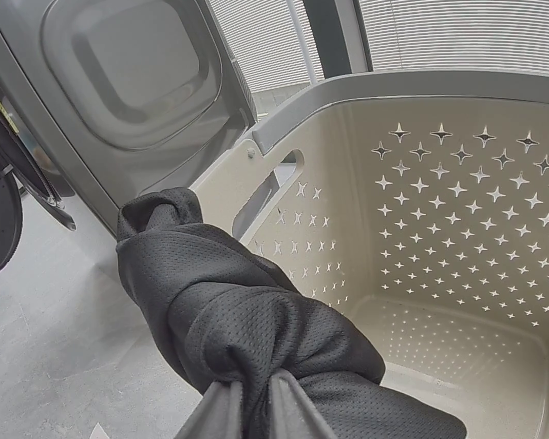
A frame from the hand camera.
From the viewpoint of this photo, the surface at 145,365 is 45.6 cm away.
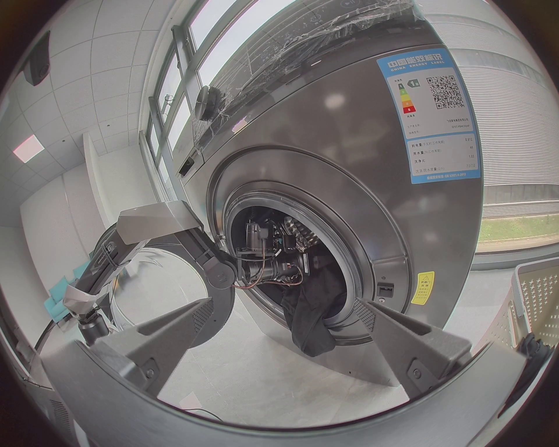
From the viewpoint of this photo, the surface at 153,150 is 267.3 cm away.
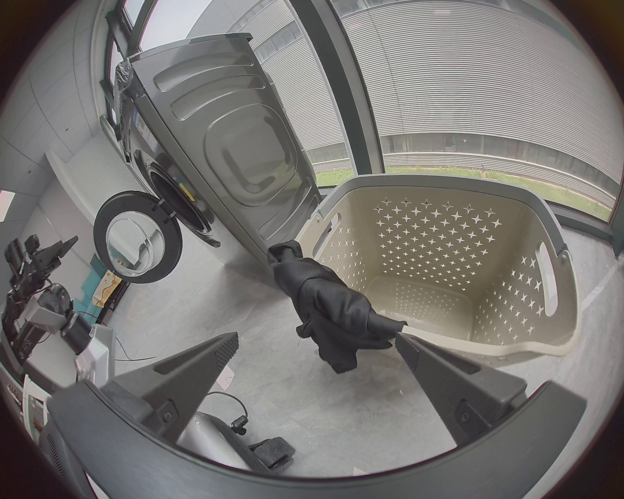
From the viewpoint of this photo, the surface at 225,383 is 46.5 cm away.
